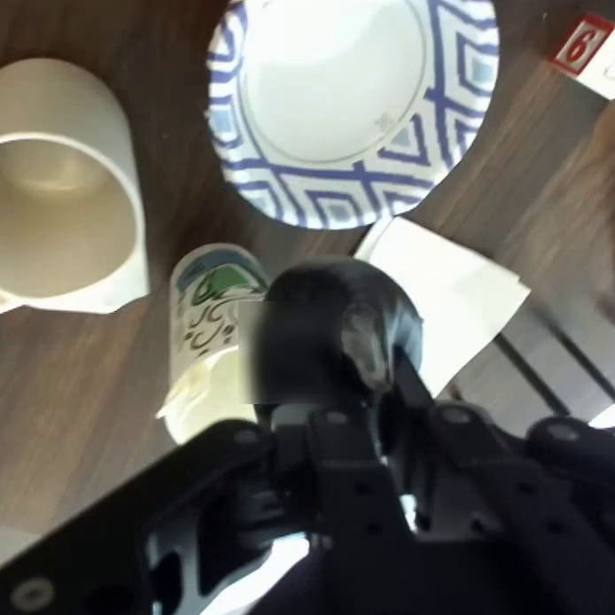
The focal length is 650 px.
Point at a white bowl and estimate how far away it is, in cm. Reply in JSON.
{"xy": [353, 67], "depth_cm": 34.0}
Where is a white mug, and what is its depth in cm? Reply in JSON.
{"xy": [42, 200], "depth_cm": 33.8}
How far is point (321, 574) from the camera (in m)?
0.088
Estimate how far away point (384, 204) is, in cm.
36.1
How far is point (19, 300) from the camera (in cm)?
28.1
